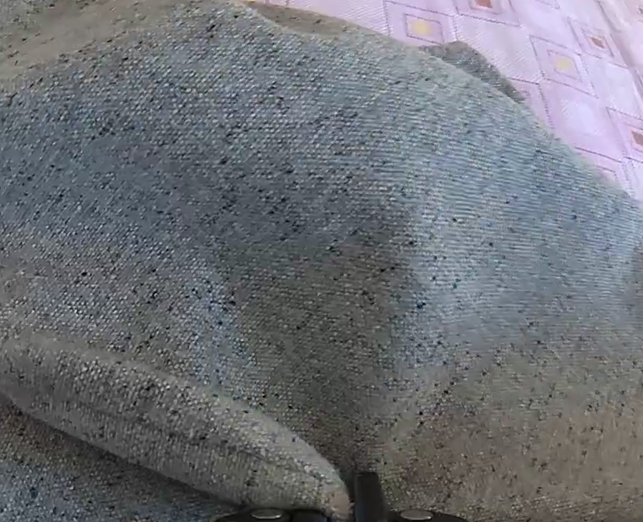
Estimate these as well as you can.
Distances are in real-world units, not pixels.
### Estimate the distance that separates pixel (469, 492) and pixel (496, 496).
approximately 0.3 inches

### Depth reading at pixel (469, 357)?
approximately 6.0 inches

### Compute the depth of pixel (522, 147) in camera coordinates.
approximately 6.9 inches

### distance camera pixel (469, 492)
approximately 5.3 inches

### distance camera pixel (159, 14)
approximately 6.1 inches

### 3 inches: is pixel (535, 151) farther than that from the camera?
yes

